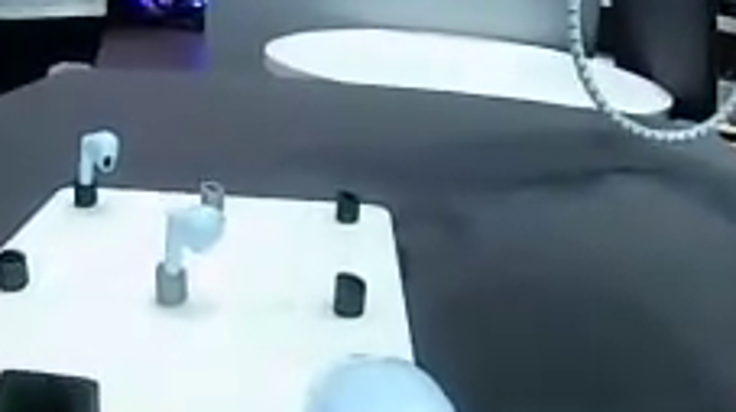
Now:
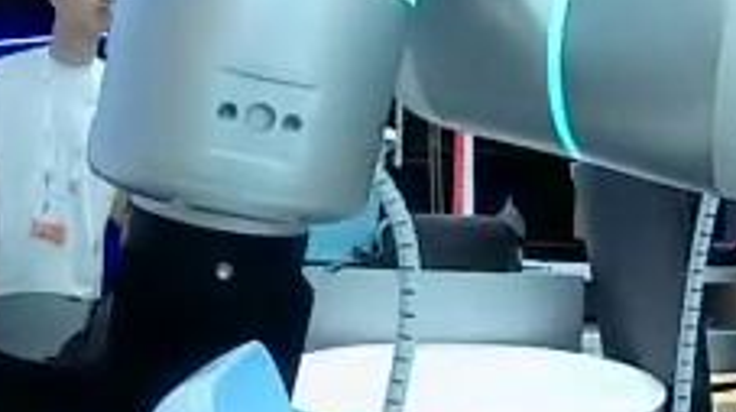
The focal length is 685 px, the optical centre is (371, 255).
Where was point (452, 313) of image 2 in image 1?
[457, 4]
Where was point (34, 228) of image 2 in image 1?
out of view
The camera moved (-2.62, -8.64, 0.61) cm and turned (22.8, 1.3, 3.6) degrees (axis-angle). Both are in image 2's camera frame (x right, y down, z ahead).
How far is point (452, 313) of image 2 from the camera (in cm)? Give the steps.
Same point in image 1: (457, 4)
Lens distortion: too large to triangulate
Depth by eye ≈ 138.1 cm
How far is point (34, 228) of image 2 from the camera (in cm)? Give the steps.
Same point in image 1: out of view, so can't triangulate
Depth by eye ≈ 107.3 cm
